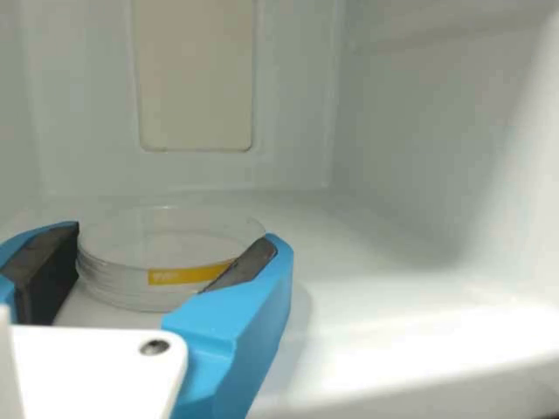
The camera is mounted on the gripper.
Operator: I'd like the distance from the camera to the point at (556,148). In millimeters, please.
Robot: Approximately 163 mm.
